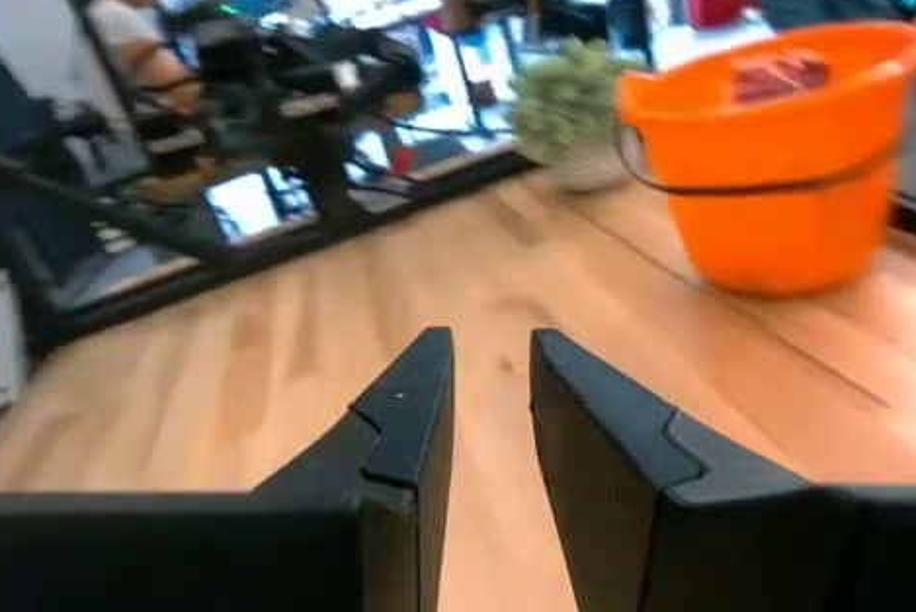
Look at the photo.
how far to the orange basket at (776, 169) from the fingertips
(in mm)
281 millimetres
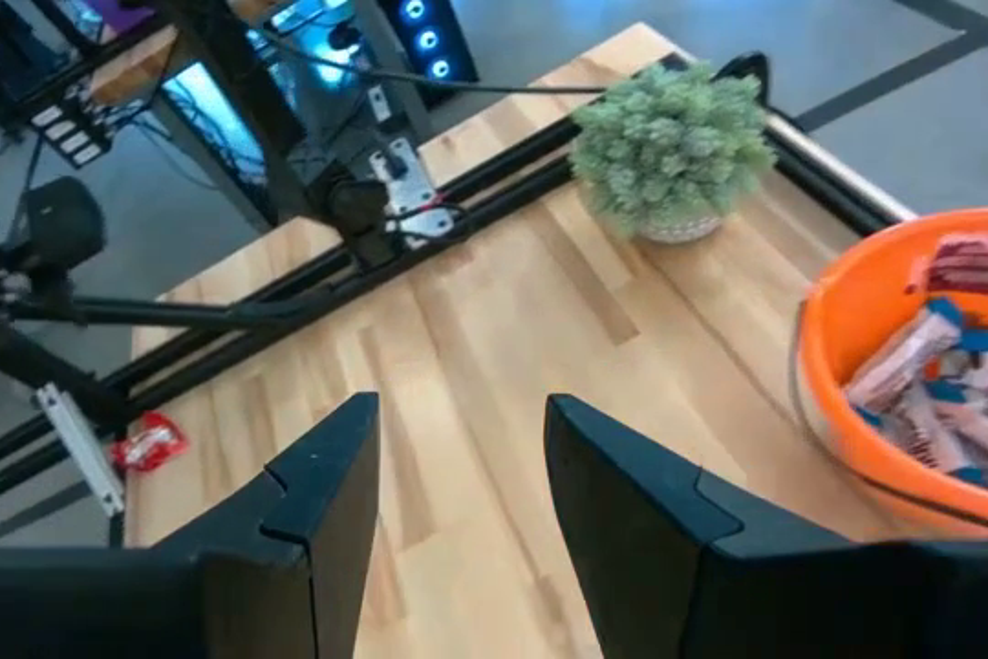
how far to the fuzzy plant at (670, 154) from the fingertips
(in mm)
408 millimetres
